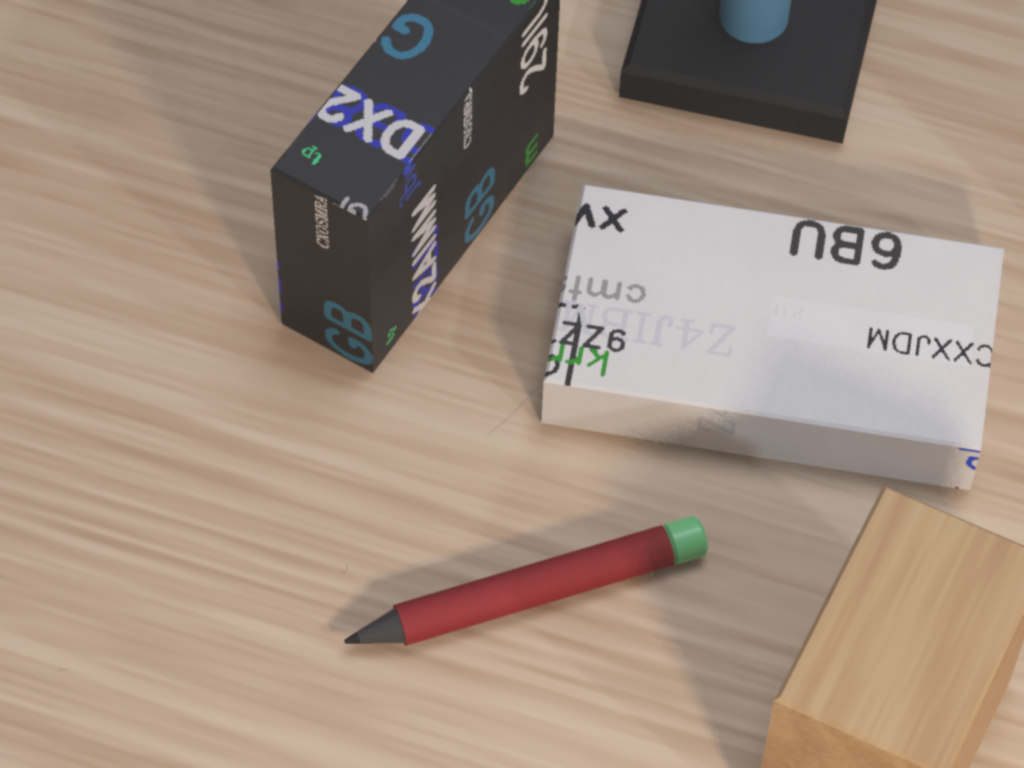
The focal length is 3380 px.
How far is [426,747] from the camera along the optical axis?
798mm

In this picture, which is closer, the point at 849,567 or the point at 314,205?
the point at 849,567

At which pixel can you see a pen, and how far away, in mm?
(537,584), 810 mm

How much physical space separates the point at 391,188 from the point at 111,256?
10.4 centimetres

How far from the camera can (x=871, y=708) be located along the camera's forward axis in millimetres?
735

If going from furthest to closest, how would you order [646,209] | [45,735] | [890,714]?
[646,209], [45,735], [890,714]

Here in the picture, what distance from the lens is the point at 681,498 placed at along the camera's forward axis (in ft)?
2.738

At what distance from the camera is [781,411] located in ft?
2.702

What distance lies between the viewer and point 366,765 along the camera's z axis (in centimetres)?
79.5

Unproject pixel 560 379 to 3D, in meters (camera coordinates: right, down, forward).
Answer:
(0.012, -0.001, 0.827)

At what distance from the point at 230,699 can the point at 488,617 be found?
6.5 cm

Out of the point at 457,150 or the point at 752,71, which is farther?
the point at 752,71

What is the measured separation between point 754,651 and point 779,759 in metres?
0.058

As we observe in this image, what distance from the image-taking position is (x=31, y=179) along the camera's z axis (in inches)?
34.69

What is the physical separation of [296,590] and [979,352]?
0.584ft

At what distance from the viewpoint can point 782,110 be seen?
88.4 cm

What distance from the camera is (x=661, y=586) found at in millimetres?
822

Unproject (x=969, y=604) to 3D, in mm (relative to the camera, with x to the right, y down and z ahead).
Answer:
(101, 49, 749)
